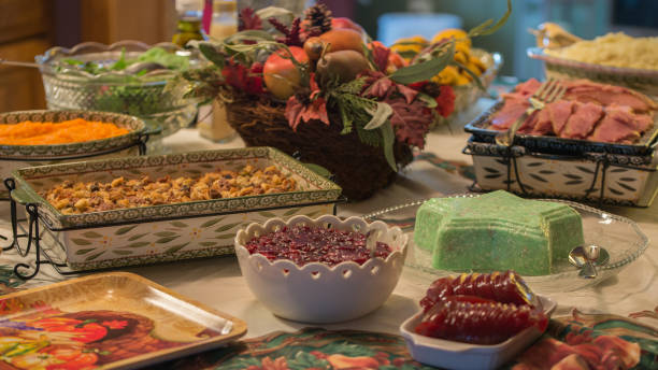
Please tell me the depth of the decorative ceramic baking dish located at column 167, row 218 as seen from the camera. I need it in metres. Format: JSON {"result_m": 1.24}
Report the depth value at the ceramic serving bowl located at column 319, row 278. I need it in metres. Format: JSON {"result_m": 1.12}
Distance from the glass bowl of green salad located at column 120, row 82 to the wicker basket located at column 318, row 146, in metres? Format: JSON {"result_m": 0.35}
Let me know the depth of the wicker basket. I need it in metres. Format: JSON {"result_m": 1.47}
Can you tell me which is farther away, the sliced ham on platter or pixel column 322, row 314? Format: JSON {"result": "sliced ham on platter"}
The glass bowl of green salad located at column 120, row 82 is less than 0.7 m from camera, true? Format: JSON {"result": false}
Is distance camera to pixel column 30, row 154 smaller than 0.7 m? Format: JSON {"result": false}
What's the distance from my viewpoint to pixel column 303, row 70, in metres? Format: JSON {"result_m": 1.46}
